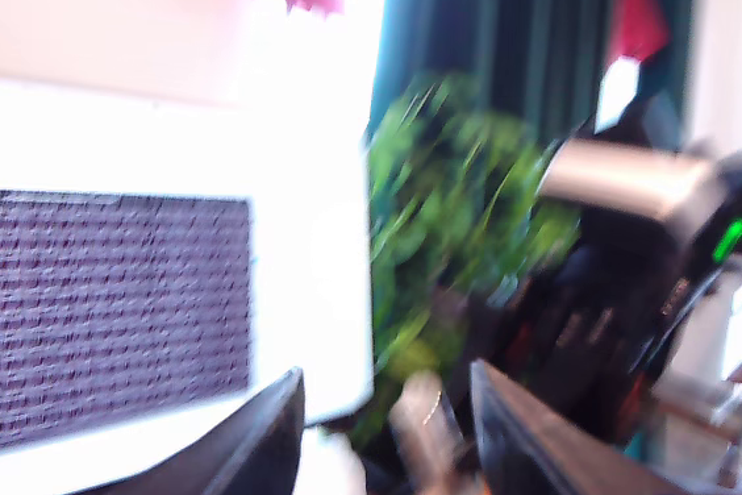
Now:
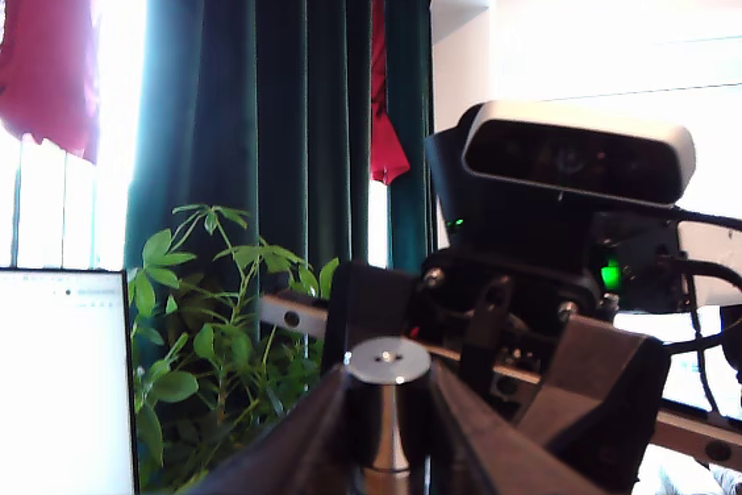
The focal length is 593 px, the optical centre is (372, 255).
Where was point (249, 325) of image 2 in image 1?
[473, 194]
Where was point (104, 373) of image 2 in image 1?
[350, 217]
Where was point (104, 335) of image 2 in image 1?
[350, 186]
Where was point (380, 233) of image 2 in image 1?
hidden
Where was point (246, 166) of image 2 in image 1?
[480, 39]
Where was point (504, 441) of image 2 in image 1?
on the gripper
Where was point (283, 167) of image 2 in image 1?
[518, 41]
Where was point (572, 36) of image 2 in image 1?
out of view
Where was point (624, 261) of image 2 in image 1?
moved
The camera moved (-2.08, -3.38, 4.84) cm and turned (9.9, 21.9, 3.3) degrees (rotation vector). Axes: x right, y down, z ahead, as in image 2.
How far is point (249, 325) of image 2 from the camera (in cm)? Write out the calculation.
Match in image 1: (473, 194)
Lens distortion: small
Corrected for the turn = (473, 194) rotated by (-9.9, -21.9, -3.3) degrees = (242, 299)
Disparity in y = 299 - 325 = -26 px
Pixels from centre = 299 - 255 = 44 px
Depth = (focal length * move down - pixels from centre * move ahead) / disparity = (593 * (-3.38) - 44 * 4.84) / (-26) = (-2004.34 - 212.96) / (-26) = -2217.3 / (-26) = 85.3 cm
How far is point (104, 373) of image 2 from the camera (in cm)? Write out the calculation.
Match in image 1: (350, 217)
Lens distortion: small
Corrected for the turn = (350, 217) rotated by (-9.9, -21.9, -3.3) degrees = (107, 331)
Disparity in y = 331 - 373 = -42 px
Pixels from centre = 331 - 255 = 76 px
Depth = (focal length * move down - pixels from centre * move ahead) / disparity = (593 * (-3.38) - 76 * 4.84) / (-42) = (-2004.34 - 367.84) / (-42) = -2372.18 / (-42) = 56.5 cm
